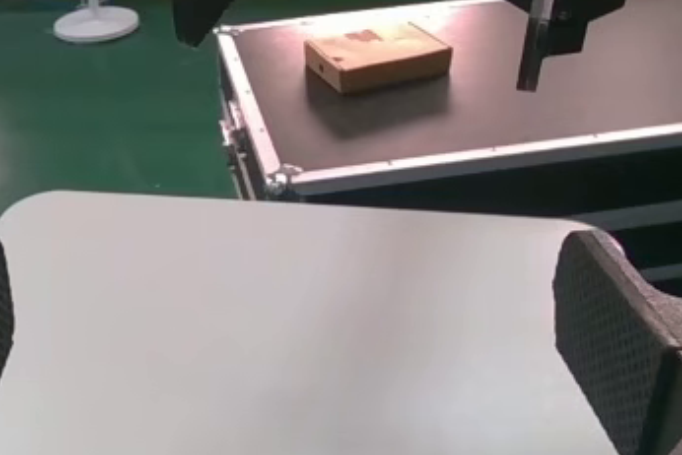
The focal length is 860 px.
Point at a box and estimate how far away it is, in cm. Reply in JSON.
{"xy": [361, 60], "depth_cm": 165.4}
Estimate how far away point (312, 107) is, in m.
1.58
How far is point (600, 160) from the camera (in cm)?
147.0
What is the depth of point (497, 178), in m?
1.44
